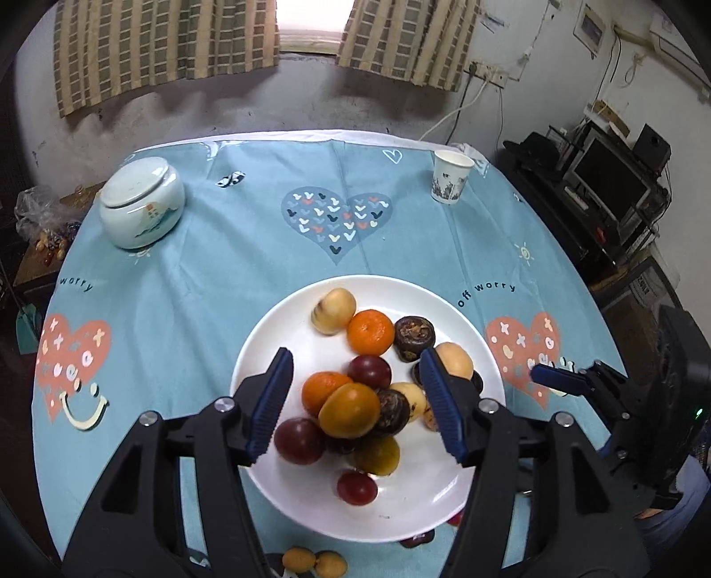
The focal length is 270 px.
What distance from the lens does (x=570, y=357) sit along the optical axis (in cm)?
30.5

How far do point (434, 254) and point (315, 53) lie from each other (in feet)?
2.73

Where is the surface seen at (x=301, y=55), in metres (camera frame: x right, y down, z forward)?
(-0.182, -0.762, 0.673)

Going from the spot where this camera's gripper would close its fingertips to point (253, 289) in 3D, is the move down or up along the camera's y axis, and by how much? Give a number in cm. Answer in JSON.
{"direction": "up", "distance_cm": 2.6}

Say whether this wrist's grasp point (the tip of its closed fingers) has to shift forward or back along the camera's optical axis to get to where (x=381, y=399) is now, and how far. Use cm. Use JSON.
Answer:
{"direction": "forward", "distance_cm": 6.0}

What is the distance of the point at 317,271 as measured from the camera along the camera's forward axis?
317 mm

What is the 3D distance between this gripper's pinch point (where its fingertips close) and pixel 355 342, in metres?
0.11

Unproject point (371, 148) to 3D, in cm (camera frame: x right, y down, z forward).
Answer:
(3.1, -27.3, 51.0)

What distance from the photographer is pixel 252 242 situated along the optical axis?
32.1cm

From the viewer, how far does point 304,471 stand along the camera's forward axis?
0.607 feet

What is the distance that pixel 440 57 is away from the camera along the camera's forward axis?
0.64 m

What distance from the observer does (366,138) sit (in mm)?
534

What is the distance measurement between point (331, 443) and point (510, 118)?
1.44 meters

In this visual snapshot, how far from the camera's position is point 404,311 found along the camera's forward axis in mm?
286

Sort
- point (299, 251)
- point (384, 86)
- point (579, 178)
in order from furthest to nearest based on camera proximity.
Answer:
1. point (579, 178)
2. point (384, 86)
3. point (299, 251)

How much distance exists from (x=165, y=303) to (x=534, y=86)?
5.135 ft

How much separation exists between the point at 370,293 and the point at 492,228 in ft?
0.95

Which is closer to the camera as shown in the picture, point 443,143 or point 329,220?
point 329,220

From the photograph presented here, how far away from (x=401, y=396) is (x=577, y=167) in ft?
5.28

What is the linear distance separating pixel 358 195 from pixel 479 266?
21.5cm

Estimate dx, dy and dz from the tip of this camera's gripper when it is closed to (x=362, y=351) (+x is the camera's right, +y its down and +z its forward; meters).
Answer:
(0.007, 0.027, 0.110)

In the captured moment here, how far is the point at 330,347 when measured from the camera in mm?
258

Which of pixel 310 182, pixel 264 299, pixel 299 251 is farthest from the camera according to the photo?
pixel 310 182

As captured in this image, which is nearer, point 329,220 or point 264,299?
point 264,299

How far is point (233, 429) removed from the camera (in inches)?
2.68

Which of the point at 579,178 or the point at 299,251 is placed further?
the point at 579,178

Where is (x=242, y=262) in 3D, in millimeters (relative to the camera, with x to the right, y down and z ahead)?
(-133, -23, 302)
